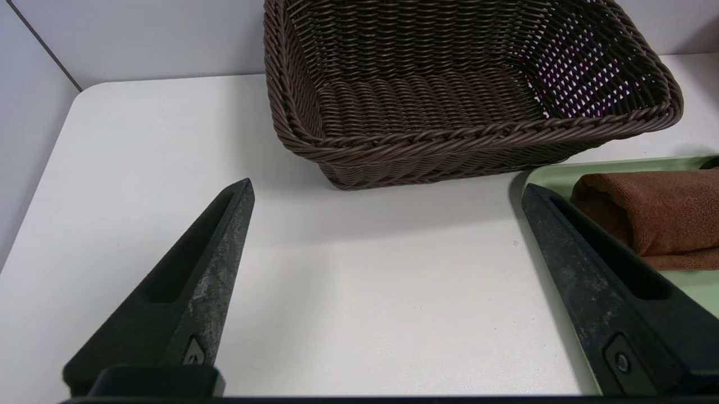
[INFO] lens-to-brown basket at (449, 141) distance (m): 0.229
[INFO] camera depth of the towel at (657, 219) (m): 0.251
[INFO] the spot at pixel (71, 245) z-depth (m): 0.291
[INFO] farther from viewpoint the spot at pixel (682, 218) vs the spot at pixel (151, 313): spot at pixel (682, 218)
